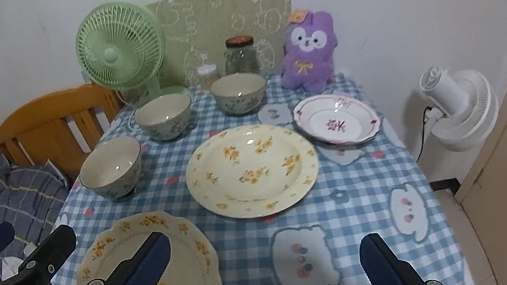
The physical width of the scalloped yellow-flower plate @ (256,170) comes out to 20 centimetres.
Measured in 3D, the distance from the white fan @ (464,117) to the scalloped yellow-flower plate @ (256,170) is 64 centimetres.
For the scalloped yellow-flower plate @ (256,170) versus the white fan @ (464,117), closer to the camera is the scalloped yellow-flower plate.
